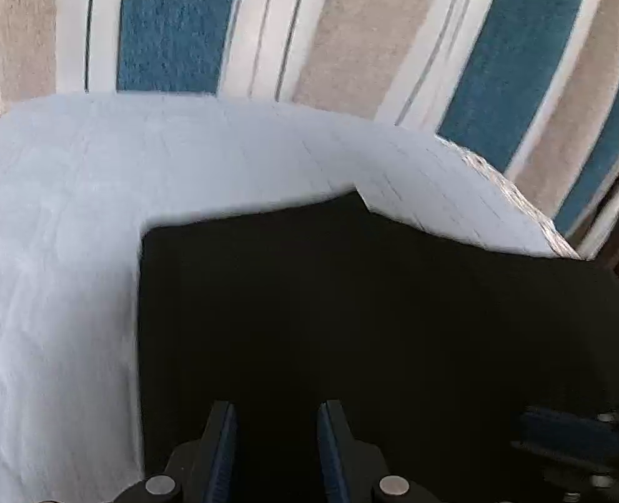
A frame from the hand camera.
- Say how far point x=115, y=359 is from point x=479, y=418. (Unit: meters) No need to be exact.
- Roughly 0.16 meters.
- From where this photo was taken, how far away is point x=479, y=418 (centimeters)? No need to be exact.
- Maybe 13 centimeters.
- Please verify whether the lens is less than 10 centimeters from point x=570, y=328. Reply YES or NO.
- NO
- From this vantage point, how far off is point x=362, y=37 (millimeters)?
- The depth is 476 millimeters.
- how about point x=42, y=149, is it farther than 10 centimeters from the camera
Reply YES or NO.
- YES
